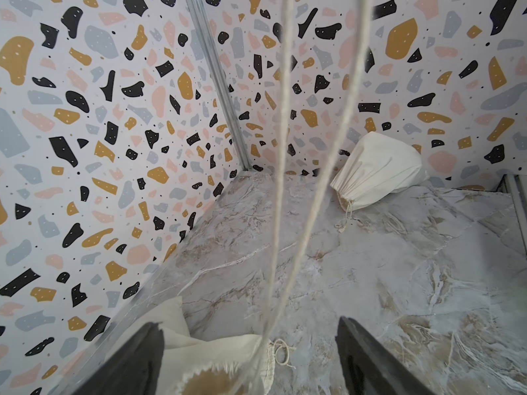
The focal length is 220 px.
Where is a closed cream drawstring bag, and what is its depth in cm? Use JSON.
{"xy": [379, 171], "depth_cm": 50.6}
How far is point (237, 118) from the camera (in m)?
0.777
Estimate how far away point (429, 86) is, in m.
0.489
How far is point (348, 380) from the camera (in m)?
0.084
